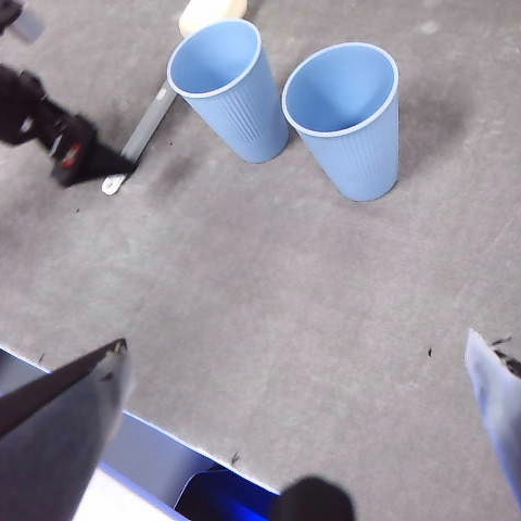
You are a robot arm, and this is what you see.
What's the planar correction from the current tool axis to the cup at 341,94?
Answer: 3.0 cm to the right / 5.3 cm up
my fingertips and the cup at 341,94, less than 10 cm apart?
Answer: no
